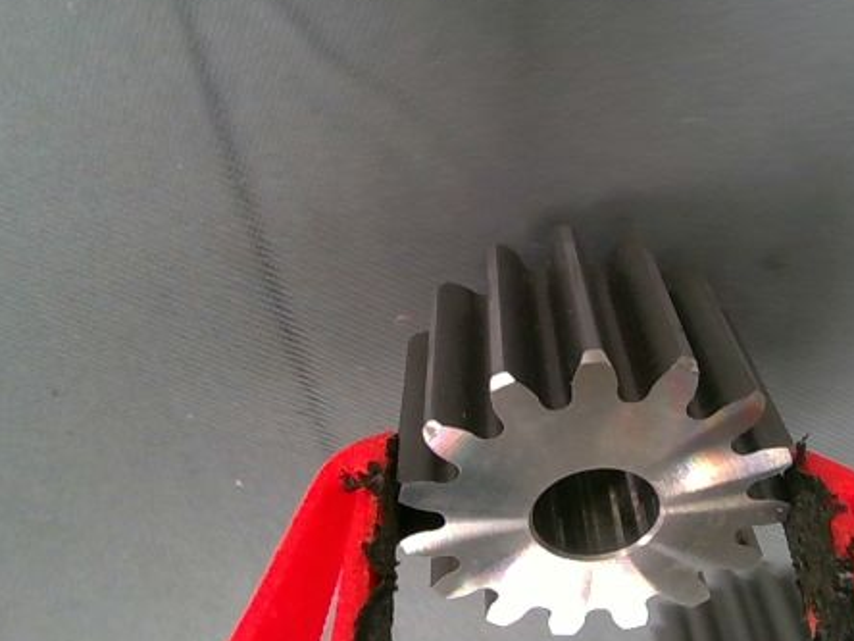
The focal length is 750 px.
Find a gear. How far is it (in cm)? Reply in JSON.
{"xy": [581, 412], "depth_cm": 8.0}
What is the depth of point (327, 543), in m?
0.075
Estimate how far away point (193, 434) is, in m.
0.136
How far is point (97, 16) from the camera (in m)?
0.095
